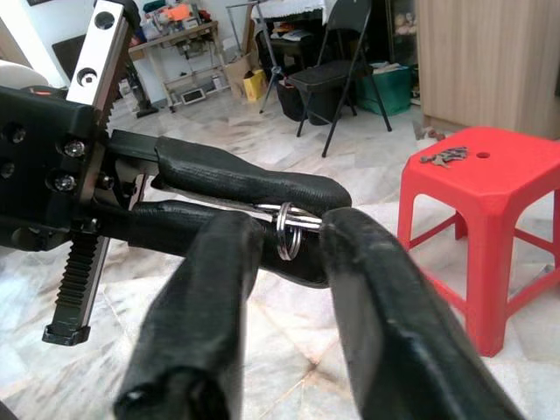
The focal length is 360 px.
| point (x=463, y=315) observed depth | 0.954 metres |
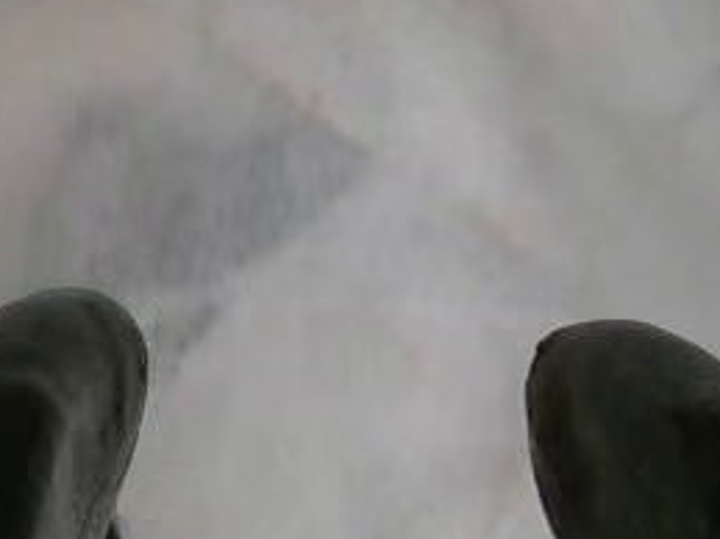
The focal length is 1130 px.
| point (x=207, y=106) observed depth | 0.691 metres |
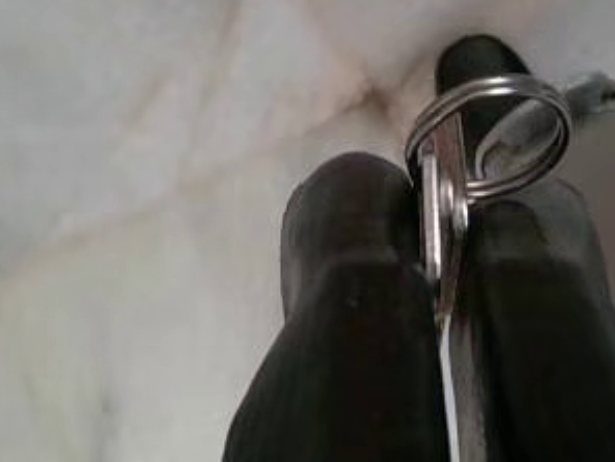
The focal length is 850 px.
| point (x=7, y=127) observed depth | 0.700 metres |
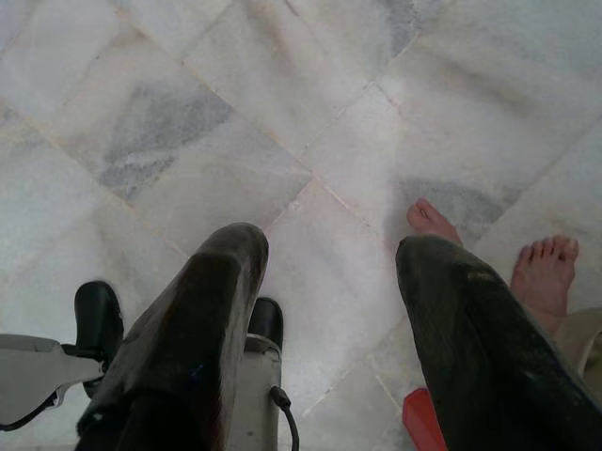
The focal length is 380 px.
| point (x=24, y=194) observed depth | 0.679 metres |
